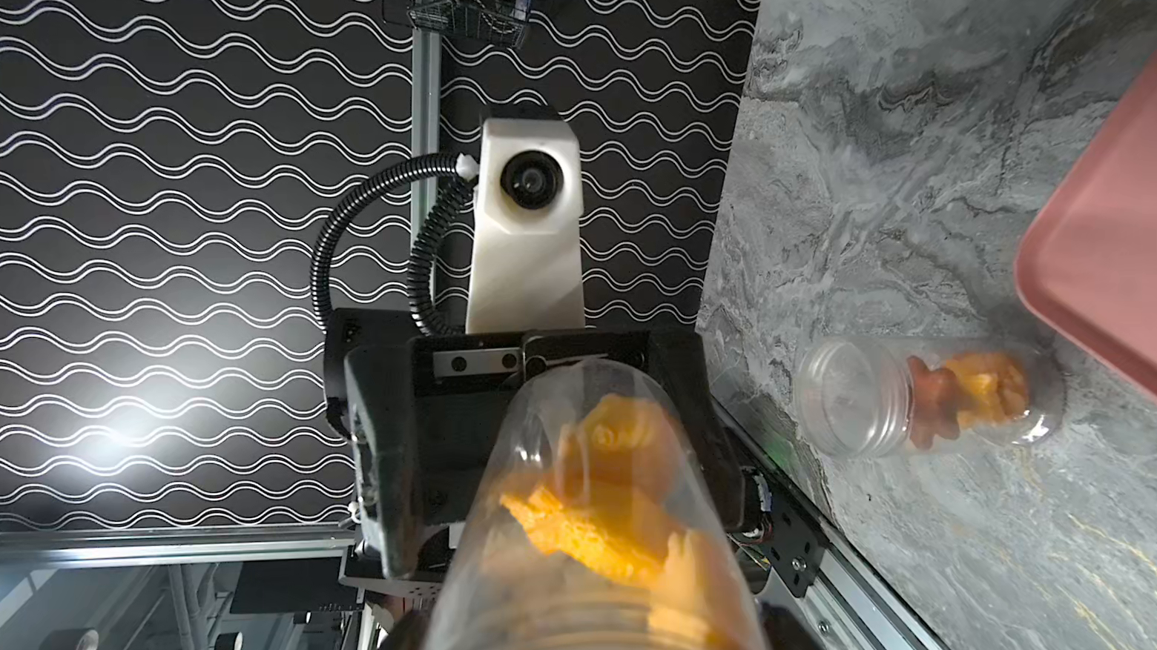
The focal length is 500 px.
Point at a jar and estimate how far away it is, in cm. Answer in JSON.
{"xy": [884, 395], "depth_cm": 25.2}
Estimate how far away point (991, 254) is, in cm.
32.0
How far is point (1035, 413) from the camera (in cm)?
29.1
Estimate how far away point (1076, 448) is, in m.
0.272
